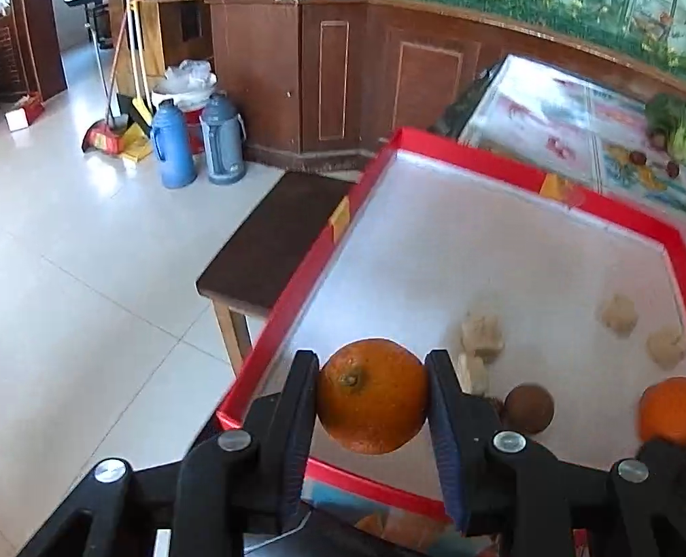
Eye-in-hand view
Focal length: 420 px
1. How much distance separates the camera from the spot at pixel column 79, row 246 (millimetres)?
Approximately 1344 mm.
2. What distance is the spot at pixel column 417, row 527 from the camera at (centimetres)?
Approximately 15.3 cm.
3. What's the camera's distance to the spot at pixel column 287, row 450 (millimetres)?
Approximately 82 mm.
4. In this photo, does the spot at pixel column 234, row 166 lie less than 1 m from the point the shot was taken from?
No.
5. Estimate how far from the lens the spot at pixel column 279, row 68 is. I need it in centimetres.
Approximately 138.1 cm.
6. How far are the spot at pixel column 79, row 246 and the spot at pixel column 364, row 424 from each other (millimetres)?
Approximately 1598 mm.
